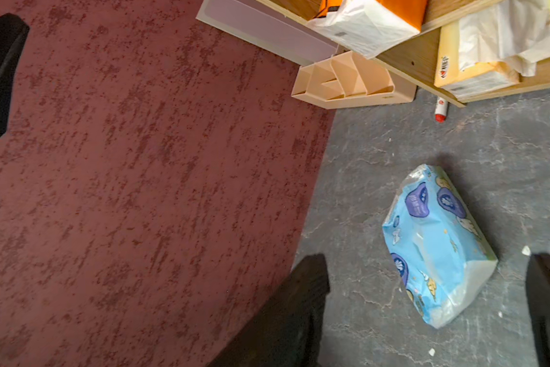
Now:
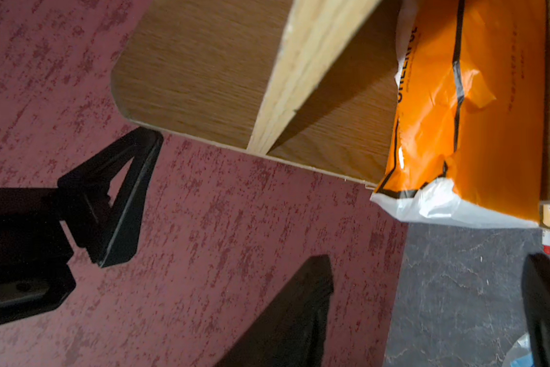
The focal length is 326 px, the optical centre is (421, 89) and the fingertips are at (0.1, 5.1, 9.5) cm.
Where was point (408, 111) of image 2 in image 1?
out of view
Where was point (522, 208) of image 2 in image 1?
[411, 17]
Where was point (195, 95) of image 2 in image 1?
out of view
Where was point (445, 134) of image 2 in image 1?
out of view
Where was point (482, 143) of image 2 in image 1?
out of view
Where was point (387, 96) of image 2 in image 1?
out of view
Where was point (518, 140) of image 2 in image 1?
out of view
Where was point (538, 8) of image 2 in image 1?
out of view
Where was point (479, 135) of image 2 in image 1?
out of view
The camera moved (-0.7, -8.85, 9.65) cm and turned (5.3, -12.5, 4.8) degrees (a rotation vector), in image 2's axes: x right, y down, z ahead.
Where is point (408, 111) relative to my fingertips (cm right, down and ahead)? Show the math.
Same point in image 1: out of view, so can't triangulate
Depth by eye ≈ 18.7 cm
Right of the camera = (x - centre x) × depth / focal length = (408 - 421) × 18.7 / 326 = -0.7 cm
Down from the camera = (y - centre y) × depth / focal length = (111 - 89) × 18.7 / 326 = 1.3 cm
From the fingertips = (right, down, depth) - fingertips = (-0.7, 1.3, 18.7) - (0.1, 5.1, 9.5) = (-0.8, -3.8, 9.2) cm
If I closed now, would that point be between the fingertips? no
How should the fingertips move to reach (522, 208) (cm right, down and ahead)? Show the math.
Same point in image 1: (411, 17)
Lens distortion: small, but non-square pixels can throw off triangulation
Depth by eye ≈ 16.7 cm
Right of the camera ≈ 5.2 cm
Down from the camera ≈ 5.7 cm
From the fingertips = (right, down, depth) - fingertips = (5.2, 5.7, 16.7) - (0.1, 5.1, 9.5) = (5.1, 0.6, 7.2) cm
If I closed now, would that point be between the fingertips? no
